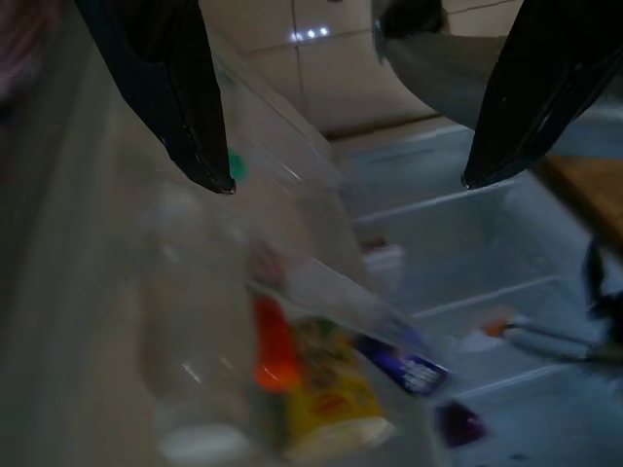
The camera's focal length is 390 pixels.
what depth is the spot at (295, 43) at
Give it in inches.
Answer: 29.9
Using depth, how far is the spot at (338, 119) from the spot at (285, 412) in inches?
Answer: 27.2
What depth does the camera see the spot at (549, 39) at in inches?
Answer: 2.9
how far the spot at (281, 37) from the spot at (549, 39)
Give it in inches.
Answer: 30.3
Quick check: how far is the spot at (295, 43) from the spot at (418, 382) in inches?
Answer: 25.9
